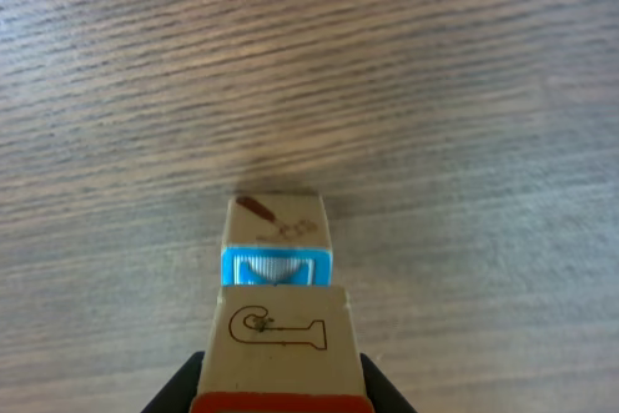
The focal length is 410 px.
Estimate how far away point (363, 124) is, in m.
0.119
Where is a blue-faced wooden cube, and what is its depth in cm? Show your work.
Position in the image: (276, 245)
Endpoints: (224, 240), (330, 240)
Apparent size = 330 − 224 = 106 px
Real size ≈ 2.9 cm
Distance from the camera = focal length × real size / apparent size = 410 × 2.9 / 106 = 11.2 cm
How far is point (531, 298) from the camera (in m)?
0.158
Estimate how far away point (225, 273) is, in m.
0.109
